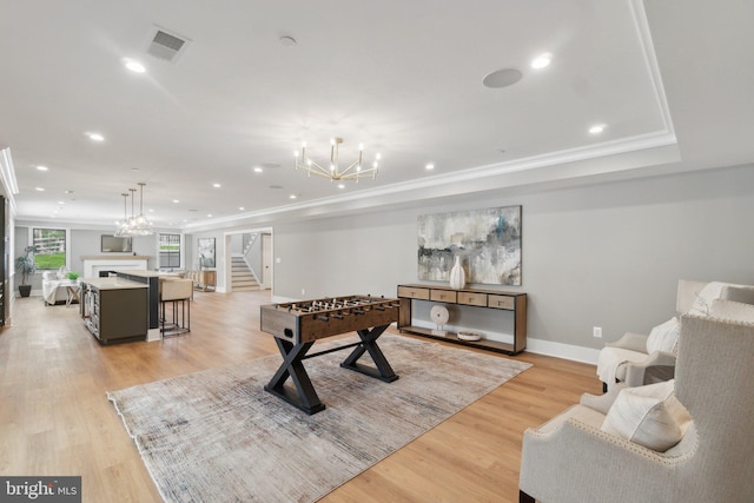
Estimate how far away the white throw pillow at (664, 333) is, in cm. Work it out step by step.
Opposite edges: (672, 317), (672, 353)
True size ~ 29.0 cm
Size in pixels = 353 - 317 = 36 px
Focal length ~ 330 px
Distance from the camera = focal length * true size / size in pixels = 330 * 29.0 / 36 = 265.8 cm
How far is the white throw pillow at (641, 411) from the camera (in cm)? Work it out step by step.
Opposite edges: (603, 421), (692, 421)
True size ~ 35.0 cm
Size in pixels = 692 - 603 = 89 px
Distance from the camera = focal length * true size / size in pixels = 330 * 35.0 / 89 = 129.8 cm
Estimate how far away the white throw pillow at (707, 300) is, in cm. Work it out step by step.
Opposite edges: (719, 281), (695, 314)
True size ~ 33.7 cm
Size in pixels = sqrt((719 - 695)**2 + (314 - 281)**2) = 41 px
Distance from the camera = focal length * true size / size in pixels = 330 * 33.7 / 41 = 271.2 cm
